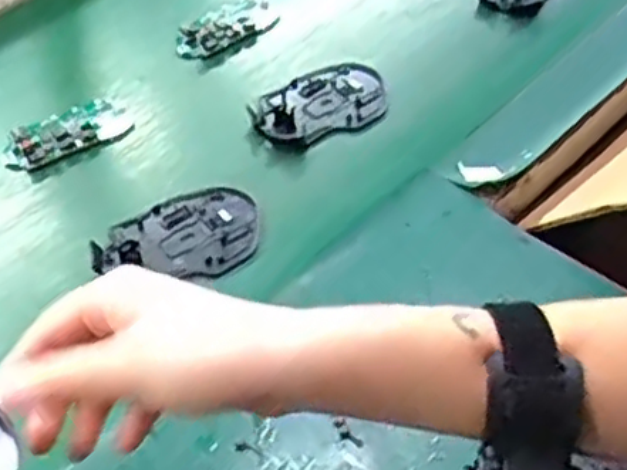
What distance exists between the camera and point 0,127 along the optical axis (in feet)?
2.226

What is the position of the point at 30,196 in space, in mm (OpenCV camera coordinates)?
(-200, -27, 621)

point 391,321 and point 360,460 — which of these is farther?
point 360,460

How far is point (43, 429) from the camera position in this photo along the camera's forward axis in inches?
15.23

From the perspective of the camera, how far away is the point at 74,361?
1.188 ft

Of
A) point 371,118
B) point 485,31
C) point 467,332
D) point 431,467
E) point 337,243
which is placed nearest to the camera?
point 467,332

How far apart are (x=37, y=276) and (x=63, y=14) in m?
0.345

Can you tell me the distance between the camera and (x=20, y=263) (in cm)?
57.5

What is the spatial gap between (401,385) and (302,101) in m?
0.381

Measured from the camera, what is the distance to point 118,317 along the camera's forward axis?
36.8cm

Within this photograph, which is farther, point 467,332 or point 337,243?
point 337,243

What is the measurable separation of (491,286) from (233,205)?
18.2 cm

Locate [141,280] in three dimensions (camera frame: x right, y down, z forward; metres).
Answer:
(-0.074, 0.020, 0.379)

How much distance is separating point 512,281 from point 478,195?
0.090 m

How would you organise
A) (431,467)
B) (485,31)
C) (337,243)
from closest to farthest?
(431,467), (337,243), (485,31)

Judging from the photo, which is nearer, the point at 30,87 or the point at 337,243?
the point at 337,243

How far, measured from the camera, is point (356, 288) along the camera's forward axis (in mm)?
564

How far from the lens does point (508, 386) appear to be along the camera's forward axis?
0.342 m

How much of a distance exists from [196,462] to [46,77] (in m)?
0.414

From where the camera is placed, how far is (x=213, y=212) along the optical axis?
0.607 m

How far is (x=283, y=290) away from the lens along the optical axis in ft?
1.873

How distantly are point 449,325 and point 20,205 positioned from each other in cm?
37.6

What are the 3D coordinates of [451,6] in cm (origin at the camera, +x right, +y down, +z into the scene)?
(12.4, -20.6, 80.2)
